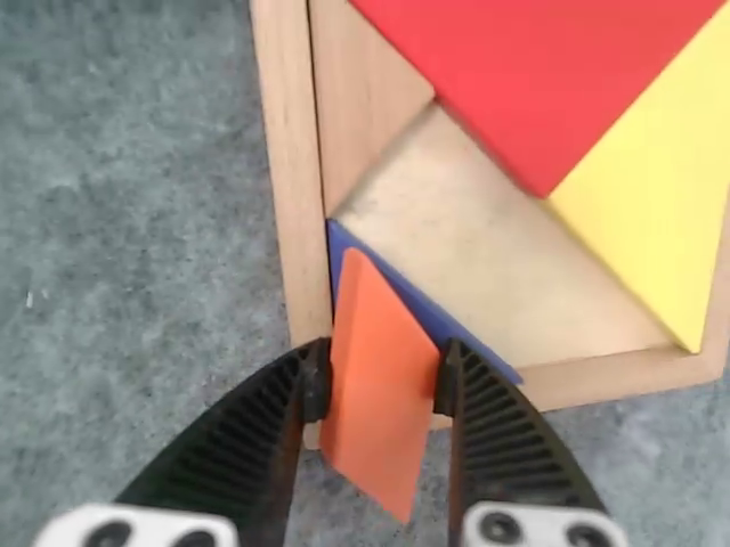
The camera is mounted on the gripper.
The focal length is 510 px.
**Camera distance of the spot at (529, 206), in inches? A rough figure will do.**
Approximately 5 in.

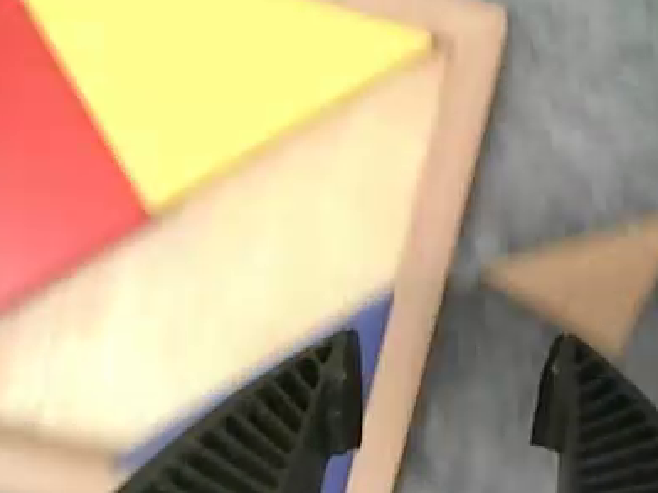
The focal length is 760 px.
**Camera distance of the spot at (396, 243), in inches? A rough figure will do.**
Approximately 6 in.

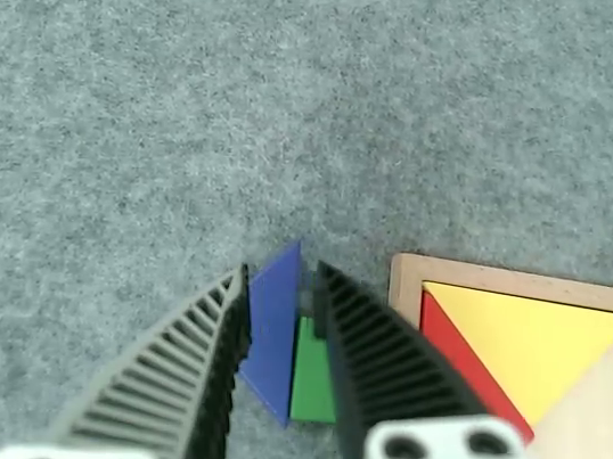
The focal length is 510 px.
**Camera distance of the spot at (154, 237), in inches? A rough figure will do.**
Approximately 8 in.

